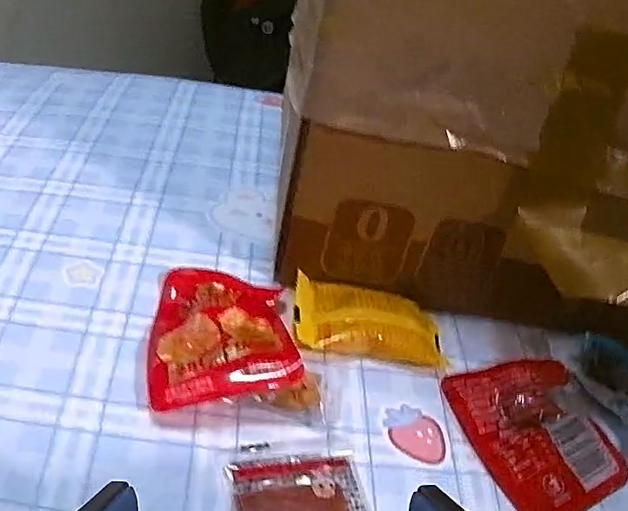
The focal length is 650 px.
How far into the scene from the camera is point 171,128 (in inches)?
16.47

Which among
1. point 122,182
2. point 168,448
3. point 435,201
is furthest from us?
point 122,182

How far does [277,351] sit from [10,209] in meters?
0.175

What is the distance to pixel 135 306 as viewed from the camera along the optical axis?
27.4cm

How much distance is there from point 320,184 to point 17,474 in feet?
0.545

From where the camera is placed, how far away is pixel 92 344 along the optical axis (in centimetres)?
25.1

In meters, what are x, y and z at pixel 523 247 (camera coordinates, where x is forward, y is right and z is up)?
(0.289, 0.097, 0.005)

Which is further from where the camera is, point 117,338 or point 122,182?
point 122,182

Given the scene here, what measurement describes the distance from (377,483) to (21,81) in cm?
40.2

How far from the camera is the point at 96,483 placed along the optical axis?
19.9 cm

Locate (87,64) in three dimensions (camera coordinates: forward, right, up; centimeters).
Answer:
(120.9, -45.2, 39.9)

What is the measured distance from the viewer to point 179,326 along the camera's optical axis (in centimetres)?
25.6

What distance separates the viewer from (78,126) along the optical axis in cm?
40.0

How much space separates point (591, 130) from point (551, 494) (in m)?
0.149

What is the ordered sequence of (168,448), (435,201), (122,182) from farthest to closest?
(122,182) > (435,201) > (168,448)

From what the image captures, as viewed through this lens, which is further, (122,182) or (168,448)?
(122,182)

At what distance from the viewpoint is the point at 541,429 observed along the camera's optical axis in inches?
10.17

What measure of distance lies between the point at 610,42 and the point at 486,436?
16.8cm

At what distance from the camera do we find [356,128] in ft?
0.836

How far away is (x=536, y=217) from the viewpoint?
0.263 meters

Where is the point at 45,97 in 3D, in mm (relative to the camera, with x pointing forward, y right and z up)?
(429, -192, 119)

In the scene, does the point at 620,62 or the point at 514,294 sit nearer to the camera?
the point at 620,62

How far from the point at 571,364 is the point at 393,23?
7.35 inches
